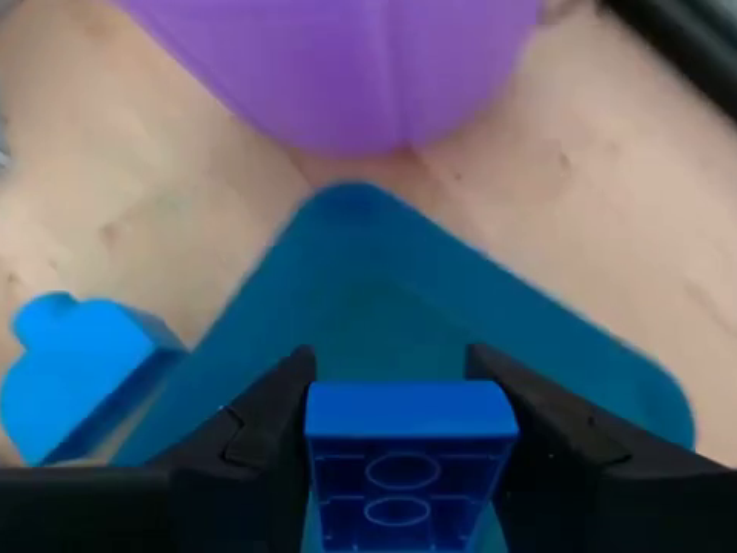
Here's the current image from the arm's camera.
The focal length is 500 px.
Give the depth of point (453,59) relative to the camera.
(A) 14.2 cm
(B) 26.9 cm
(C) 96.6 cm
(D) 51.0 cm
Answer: (A) 14.2 cm
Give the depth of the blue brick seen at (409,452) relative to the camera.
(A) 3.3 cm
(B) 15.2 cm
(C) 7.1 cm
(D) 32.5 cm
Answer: (C) 7.1 cm
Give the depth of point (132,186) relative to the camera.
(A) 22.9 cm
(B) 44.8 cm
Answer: (A) 22.9 cm
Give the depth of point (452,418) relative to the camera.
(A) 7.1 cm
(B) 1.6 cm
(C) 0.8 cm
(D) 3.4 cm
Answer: (A) 7.1 cm
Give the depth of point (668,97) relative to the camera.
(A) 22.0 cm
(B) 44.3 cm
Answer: (A) 22.0 cm
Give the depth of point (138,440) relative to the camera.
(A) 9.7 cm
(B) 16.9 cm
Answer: (B) 16.9 cm
